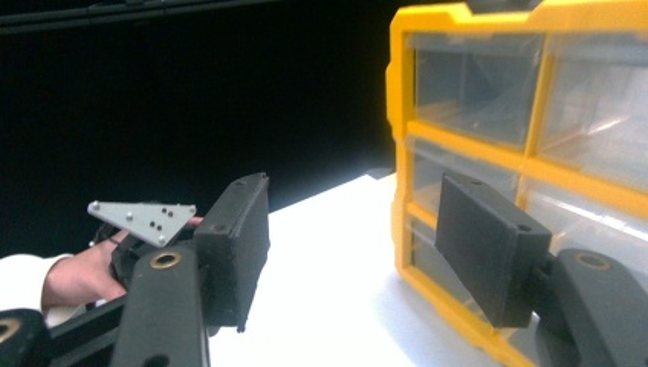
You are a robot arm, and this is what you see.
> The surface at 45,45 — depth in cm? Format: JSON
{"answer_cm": 80.8}
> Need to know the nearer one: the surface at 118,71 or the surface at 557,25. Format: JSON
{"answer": "surface at 557,25"}
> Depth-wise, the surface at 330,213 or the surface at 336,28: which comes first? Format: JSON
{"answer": "surface at 330,213"}
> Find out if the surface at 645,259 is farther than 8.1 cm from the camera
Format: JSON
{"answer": true}
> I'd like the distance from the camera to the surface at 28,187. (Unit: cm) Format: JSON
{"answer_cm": 89.3}
